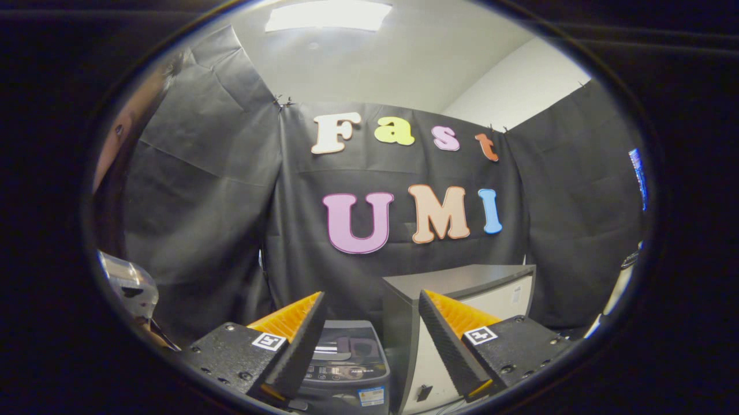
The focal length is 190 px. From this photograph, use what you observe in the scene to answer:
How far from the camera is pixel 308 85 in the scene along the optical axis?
1656 mm

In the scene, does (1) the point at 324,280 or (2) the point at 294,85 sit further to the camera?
(2) the point at 294,85

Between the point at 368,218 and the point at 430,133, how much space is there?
2.408ft

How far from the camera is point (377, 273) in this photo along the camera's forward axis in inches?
29.57

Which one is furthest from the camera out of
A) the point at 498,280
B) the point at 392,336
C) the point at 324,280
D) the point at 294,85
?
the point at 294,85

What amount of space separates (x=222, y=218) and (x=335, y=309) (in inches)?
23.22

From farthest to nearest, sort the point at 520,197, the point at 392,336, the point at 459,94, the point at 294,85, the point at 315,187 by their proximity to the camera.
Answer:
the point at 459,94, the point at 294,85, the point at 520,197, the point at 315,187, the point at 392,336

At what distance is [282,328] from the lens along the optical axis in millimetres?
81

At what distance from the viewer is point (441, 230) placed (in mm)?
838

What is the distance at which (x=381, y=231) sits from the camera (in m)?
0.791

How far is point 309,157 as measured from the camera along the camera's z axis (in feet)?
2.705

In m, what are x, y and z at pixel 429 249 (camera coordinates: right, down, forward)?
(0.248, 0.180, 0.809)

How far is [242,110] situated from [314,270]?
0.882 metres

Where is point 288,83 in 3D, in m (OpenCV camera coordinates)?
(-1.014, -1.797, 1.538)

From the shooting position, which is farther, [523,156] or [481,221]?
[523,156]

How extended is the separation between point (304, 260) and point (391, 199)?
47.9 cm

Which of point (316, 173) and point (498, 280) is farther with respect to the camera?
point (316, 173)

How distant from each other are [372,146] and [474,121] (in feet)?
5.776

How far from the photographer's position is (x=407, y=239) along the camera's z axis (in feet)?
2.634

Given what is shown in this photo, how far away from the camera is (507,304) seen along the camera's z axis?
31.7 centimetres

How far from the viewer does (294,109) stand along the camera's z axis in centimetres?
89.4

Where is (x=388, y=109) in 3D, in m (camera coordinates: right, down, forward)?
(0.093, -0.769, 1.032)

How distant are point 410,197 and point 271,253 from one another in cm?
66.6
